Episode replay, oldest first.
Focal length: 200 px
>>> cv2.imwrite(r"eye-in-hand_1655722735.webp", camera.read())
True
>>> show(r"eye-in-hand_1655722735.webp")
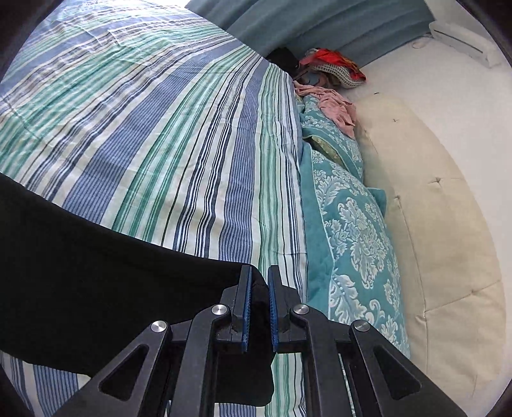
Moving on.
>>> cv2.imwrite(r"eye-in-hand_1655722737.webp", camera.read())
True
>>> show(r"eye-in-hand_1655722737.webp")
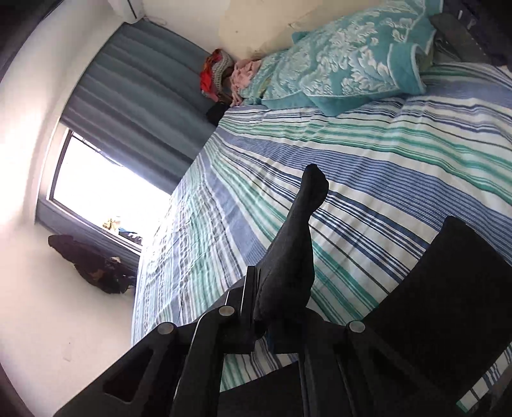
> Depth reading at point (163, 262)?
85.9 centimeters
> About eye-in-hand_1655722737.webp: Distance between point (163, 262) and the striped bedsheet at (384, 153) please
94.7 centimeters
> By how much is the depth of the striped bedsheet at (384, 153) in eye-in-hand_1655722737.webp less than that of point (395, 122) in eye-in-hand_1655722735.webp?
51.3 centimeters
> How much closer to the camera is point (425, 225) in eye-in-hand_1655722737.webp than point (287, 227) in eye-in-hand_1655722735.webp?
23.2 centimeters
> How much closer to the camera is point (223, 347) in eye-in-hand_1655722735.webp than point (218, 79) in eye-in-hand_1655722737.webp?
156.2 centimeters
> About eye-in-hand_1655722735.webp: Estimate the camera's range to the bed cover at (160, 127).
26.8 centimeters
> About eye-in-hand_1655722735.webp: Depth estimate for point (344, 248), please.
34.2 centimeters
